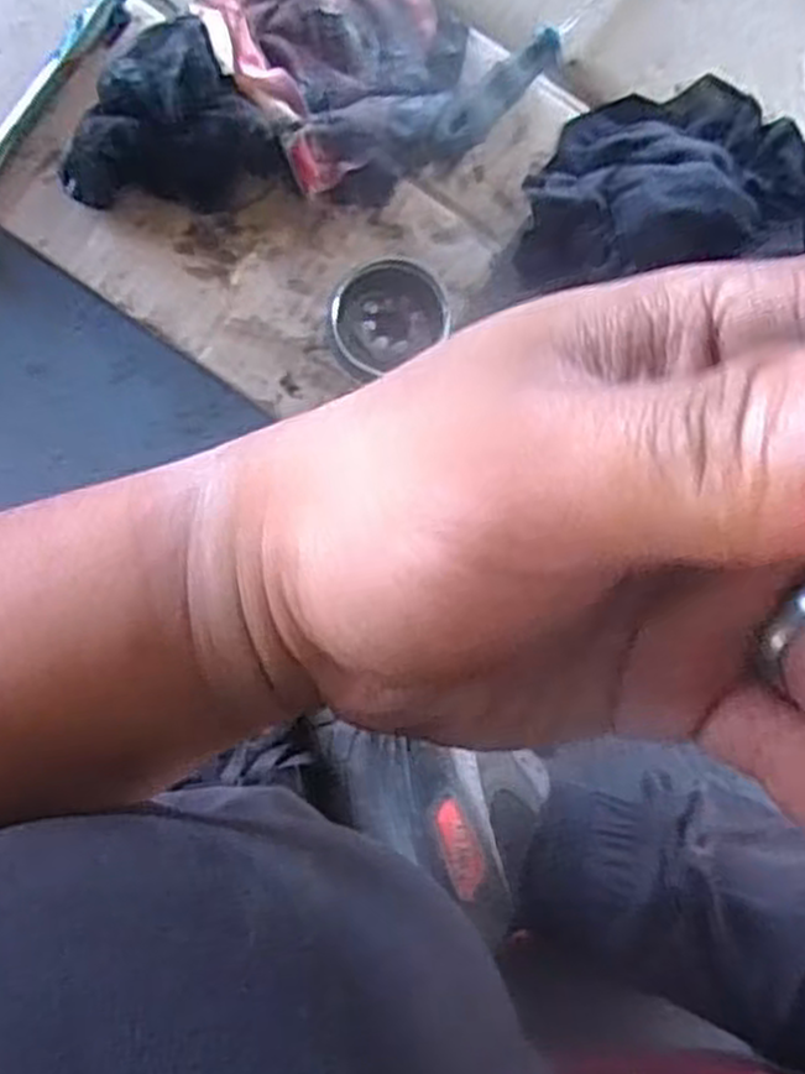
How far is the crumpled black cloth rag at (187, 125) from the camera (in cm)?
55.7
